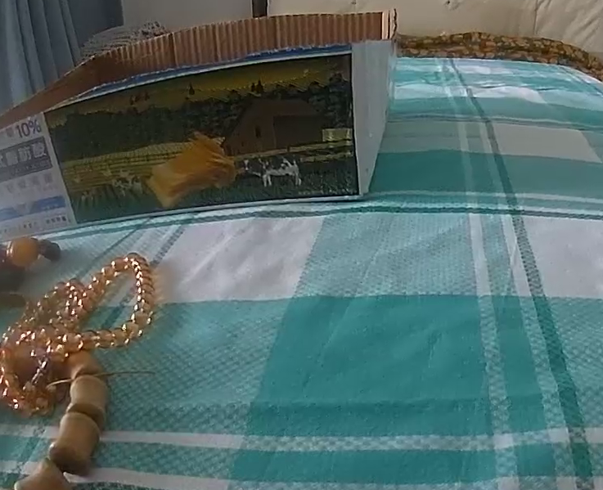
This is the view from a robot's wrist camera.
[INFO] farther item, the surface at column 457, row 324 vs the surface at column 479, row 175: surface at column 479, row 175
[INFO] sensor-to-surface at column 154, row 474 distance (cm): 13.2
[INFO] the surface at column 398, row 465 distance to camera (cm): 12.3
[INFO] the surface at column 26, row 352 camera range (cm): 17.4
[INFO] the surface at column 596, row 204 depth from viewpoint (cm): 24.9
